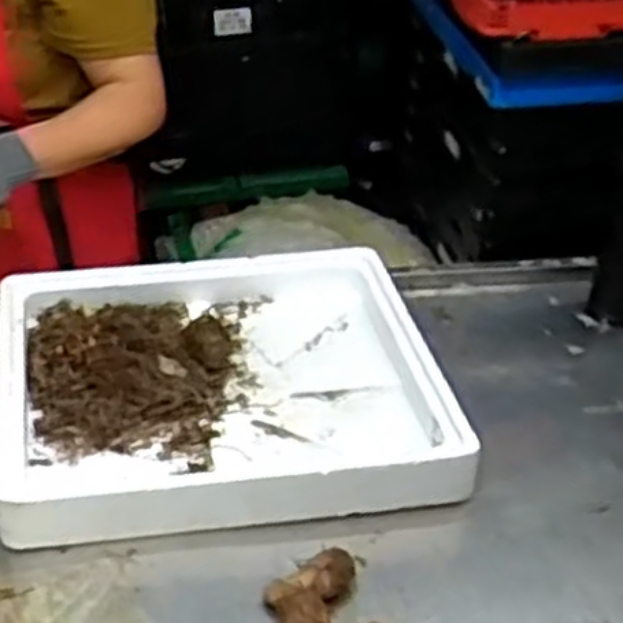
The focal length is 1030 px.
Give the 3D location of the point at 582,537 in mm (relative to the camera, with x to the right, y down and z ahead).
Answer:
(245, 206, 940)

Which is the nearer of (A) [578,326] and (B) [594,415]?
(B) [594,415]

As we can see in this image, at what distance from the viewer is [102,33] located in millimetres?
1251

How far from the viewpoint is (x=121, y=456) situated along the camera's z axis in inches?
38.71

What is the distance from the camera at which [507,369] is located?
1.170 meters

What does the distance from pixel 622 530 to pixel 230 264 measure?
52.2 cm

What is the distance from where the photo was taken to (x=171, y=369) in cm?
105.8

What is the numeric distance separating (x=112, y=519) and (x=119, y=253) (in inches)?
24.58

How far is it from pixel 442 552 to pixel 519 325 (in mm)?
351

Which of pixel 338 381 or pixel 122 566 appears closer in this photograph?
pixel 122 566

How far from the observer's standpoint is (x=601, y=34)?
3.838 ft

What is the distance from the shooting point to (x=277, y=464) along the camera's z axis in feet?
3.152

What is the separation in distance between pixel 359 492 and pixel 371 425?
110 millimetres

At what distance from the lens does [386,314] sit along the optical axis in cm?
113.4

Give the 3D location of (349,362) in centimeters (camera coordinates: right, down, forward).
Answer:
(4.1, 5.6, 113.1)

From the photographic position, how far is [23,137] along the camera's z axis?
116.9 centimetres

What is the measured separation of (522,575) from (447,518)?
0.312 ft

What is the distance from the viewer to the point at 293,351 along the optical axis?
3.726 ft

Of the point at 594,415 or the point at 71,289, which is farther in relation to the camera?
the point at 71,289

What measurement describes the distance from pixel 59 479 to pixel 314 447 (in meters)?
0.246

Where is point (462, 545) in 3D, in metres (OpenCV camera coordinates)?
(0.136, 0.212, 0.924)

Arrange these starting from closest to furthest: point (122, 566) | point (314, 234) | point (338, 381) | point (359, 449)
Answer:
point (122, 566), point (359, 449), point (338, 381), point (314, 234)

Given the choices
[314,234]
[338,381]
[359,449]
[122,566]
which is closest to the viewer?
[122,566]
